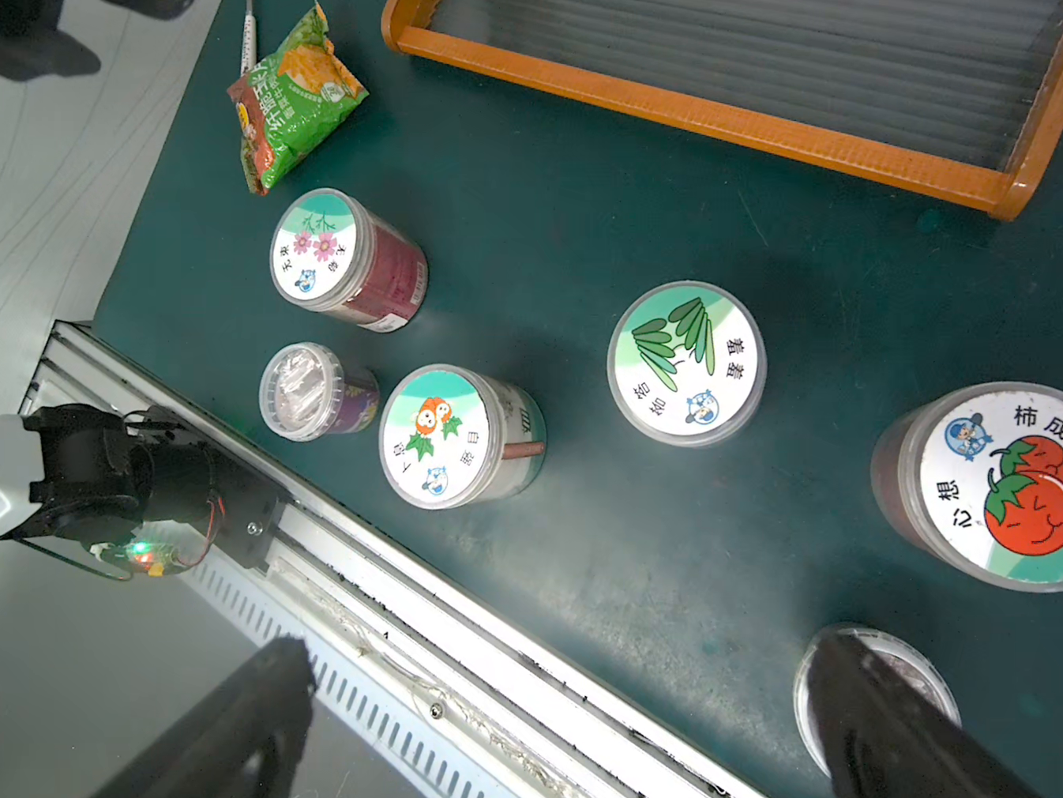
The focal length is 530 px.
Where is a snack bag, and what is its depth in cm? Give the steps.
Position in the image: (294, 98)
Edge pixels: (255, 68), (324, 138)
Apparent size = √((324 - 255)² + (138 - 68)²) = 98 px
True size ≈ 9.5 cm
Depth = focal length × true size / apparent size = 530 × 9.5 / 98 = 51.4 cm
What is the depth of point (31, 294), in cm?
59.2
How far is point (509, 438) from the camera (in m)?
0.342
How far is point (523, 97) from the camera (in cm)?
45.5
